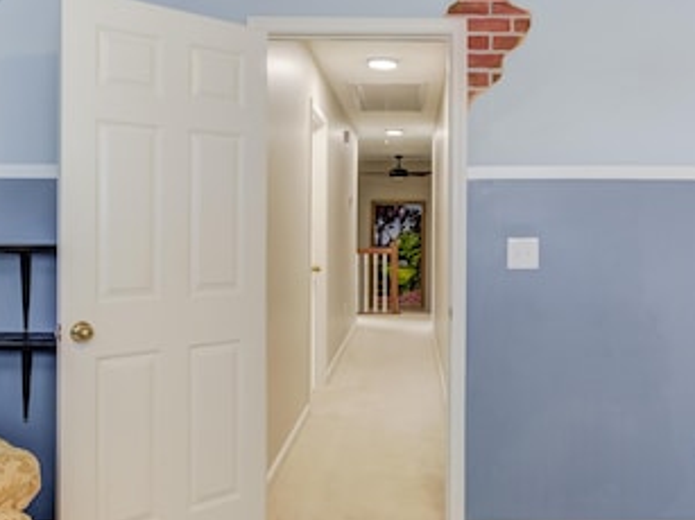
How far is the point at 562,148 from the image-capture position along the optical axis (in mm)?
2640

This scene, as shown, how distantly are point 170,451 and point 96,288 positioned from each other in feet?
2.07

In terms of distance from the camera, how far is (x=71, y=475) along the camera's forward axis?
2425 millimetres

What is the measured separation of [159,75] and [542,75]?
4.62 ft

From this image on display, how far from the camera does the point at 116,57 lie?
2.42 metres

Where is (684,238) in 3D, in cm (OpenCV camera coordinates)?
(133, -8, 259)

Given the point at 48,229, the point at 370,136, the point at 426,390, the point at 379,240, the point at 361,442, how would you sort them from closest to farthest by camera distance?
the point at 48,229
the point at 361,442
the point at 426,390
the point at 370,136
the point at 379,240

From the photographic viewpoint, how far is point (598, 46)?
2.60m

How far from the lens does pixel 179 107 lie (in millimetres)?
2538

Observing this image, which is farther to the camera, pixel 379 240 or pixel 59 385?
pixel 379 240

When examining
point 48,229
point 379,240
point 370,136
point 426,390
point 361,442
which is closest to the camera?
point 48,229

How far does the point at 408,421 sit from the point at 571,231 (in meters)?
2.21

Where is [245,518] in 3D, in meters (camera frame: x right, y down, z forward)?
(-0.36, 0.97, 2.77)

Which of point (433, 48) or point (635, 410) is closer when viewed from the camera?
point (635, 410)

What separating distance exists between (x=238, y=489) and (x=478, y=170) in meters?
1.51

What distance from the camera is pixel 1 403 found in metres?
2.93

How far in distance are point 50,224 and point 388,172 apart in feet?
29.6

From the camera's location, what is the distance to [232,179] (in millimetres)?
2674

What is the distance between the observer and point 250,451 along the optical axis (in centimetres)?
278

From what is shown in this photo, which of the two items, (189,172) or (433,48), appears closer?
(189,172)

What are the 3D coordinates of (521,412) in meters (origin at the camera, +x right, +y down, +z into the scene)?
(0.69, 0.60, 2.71)

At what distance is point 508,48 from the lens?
2652 mm

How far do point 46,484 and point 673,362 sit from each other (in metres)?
2.49
